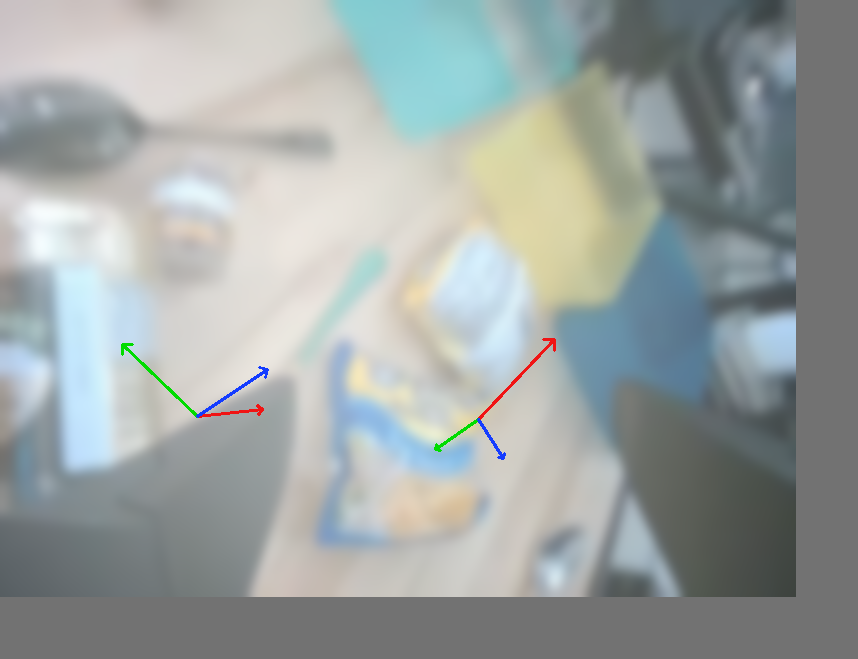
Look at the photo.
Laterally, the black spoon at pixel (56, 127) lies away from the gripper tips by 0.168 meters left.
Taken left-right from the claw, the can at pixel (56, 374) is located 0.130 meters left.
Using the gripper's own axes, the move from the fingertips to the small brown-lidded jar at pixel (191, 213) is 0.110 meters left, 0.011 meters up and 0.148 meters forward.
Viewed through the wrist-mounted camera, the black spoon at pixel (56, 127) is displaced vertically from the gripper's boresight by 0.048 meters up.
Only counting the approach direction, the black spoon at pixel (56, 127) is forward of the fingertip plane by 0.154 meters.
